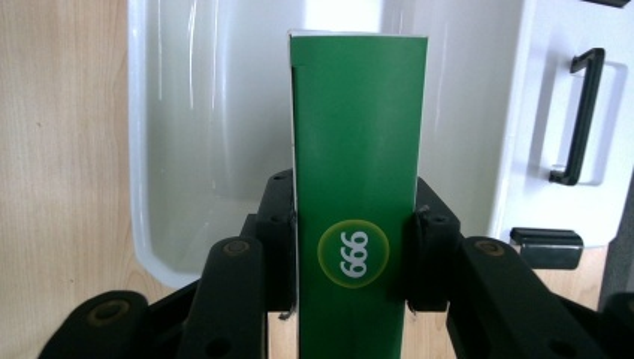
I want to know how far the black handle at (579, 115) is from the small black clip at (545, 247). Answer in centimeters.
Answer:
11.5
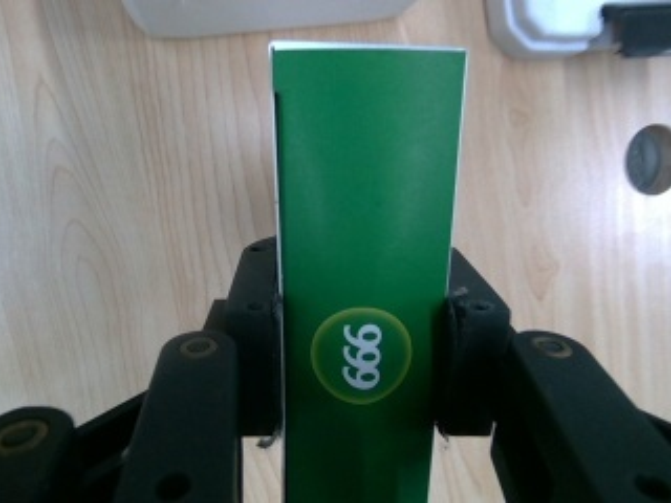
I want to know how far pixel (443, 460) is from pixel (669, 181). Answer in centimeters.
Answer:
25.6
